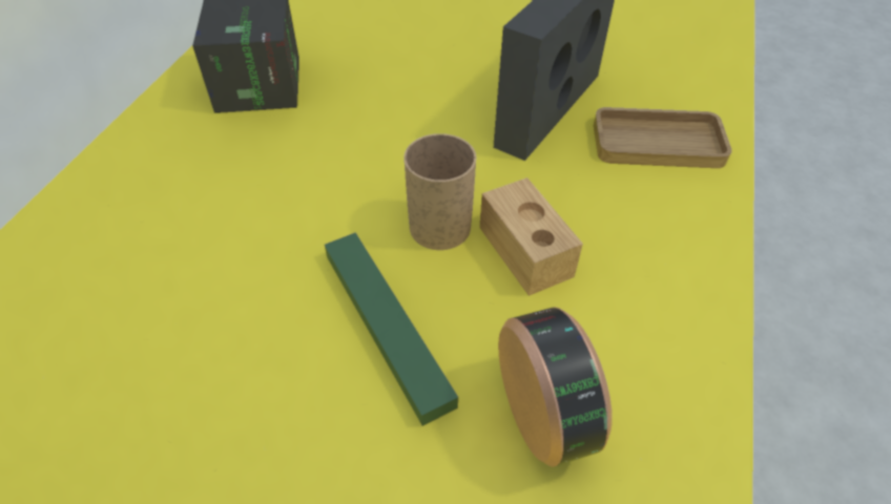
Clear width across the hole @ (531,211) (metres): 0.020
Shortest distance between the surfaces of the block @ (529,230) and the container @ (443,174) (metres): 0.006
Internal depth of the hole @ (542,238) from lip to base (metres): 0.013
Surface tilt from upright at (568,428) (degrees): 31
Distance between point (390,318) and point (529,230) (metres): 0.115
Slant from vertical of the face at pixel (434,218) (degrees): 1
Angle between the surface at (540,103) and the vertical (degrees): 0
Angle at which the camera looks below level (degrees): 49
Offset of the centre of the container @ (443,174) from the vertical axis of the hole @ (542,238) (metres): 0.085
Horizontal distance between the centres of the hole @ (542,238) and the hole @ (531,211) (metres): 0.026
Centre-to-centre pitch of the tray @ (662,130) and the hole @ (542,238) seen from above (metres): 0.192
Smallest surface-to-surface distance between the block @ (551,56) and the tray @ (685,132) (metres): 0.027
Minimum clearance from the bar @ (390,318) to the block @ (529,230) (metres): 0.088
